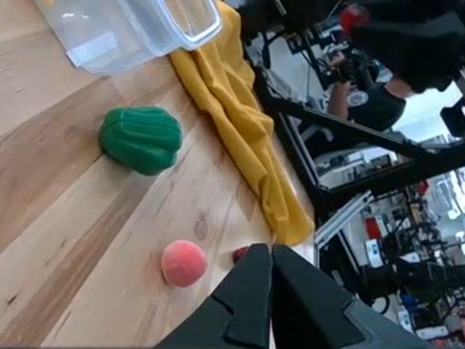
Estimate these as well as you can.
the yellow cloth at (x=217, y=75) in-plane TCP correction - left by 3.9 cm, then up by 1.9 cm
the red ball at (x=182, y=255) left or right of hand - left
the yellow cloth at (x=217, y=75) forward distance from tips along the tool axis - 43.3 cm
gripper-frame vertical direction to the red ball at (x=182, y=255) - down
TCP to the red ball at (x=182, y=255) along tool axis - 17.2 cm
